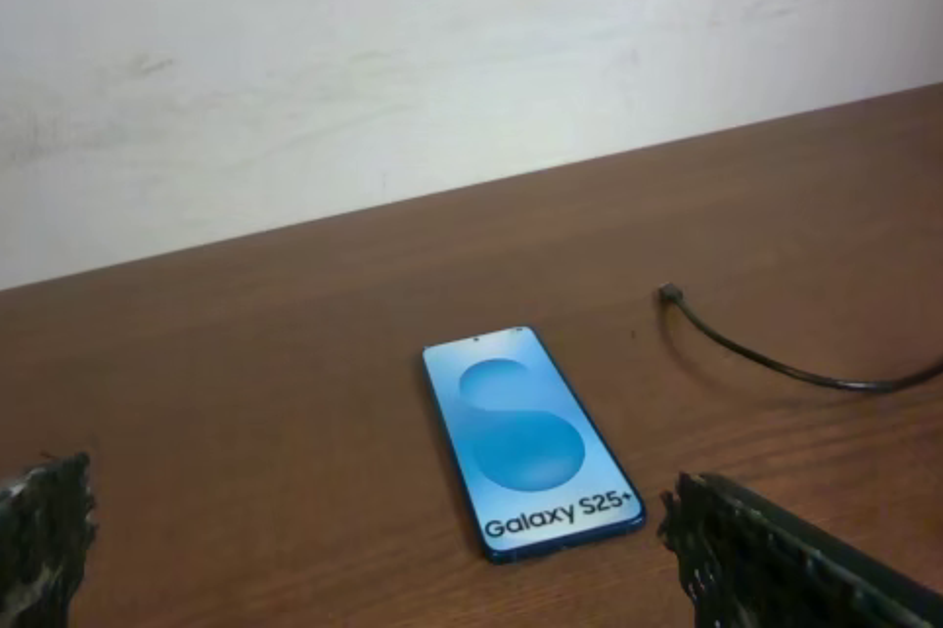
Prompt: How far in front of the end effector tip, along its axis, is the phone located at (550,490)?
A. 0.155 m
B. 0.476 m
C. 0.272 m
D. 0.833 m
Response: A.

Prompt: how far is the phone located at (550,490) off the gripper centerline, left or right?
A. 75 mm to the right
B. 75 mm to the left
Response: A.

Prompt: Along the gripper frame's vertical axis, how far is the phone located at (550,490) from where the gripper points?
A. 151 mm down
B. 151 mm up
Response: A.

